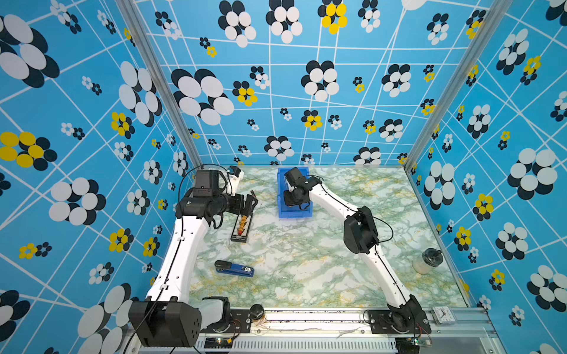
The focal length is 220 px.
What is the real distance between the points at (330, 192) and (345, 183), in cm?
44.9
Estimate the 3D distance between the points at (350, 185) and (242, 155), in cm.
60.7
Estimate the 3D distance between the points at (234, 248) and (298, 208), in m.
0.324
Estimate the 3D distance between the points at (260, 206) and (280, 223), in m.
0.137
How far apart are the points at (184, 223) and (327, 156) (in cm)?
88.6
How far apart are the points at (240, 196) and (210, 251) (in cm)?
39.5
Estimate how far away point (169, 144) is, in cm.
98.8
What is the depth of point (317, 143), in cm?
115.6
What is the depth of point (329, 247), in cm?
92.7
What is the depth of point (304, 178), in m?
0.848
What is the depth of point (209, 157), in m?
1.223
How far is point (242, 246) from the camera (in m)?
0.931
